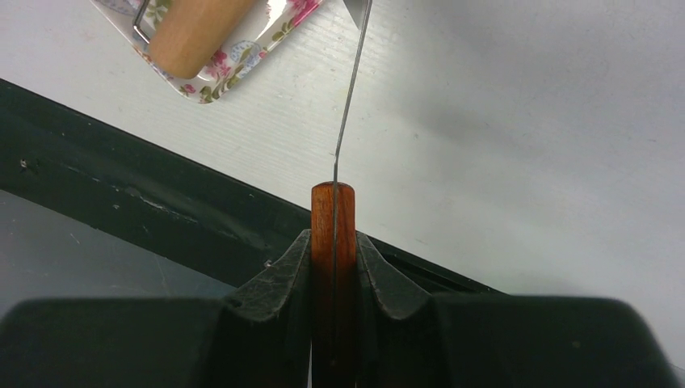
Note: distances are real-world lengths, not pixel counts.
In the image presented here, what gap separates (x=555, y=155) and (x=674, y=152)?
0.196 ft

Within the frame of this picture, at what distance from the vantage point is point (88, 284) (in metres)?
0.430

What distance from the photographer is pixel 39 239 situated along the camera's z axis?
1.296 ft

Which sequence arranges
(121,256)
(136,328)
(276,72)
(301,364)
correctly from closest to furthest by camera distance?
(136,328) → (301,364) → (276,72) → (121,256)

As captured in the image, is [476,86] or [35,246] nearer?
[476,86]

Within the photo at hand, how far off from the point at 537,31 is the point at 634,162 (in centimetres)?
10.1

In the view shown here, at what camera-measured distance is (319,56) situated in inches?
8.31

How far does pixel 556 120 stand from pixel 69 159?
0.383m

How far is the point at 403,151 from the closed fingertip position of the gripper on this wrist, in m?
0.107

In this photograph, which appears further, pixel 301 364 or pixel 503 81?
pixel 503 81

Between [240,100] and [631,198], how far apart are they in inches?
10.28

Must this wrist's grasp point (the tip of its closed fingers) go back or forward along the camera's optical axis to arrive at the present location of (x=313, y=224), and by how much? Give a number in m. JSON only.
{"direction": "back", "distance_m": 0.030}

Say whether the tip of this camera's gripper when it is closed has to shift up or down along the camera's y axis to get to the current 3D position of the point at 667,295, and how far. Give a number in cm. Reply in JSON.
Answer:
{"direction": "down", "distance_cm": 5.6}

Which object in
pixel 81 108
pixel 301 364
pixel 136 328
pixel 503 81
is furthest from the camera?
pixel 81 108

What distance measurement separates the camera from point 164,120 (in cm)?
26.3

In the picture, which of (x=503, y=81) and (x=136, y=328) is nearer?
(x=136, y=328)

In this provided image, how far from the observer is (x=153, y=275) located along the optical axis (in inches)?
15.14

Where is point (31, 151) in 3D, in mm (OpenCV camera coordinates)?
(-280, -38, 315)

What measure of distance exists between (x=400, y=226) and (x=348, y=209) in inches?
6.30

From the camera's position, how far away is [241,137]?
0.257m

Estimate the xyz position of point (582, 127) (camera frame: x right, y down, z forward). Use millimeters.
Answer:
(140, -38, 200)

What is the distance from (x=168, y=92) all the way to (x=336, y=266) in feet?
0.677

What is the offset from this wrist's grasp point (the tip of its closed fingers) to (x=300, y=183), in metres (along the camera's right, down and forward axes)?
(-0.028, -0.025, 0.120)

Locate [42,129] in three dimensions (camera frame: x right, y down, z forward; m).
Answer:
(-0.255, -0.054, 0.297)

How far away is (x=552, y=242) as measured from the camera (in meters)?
0.250

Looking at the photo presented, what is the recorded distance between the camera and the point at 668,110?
185 mm

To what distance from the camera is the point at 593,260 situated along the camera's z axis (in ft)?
0.820
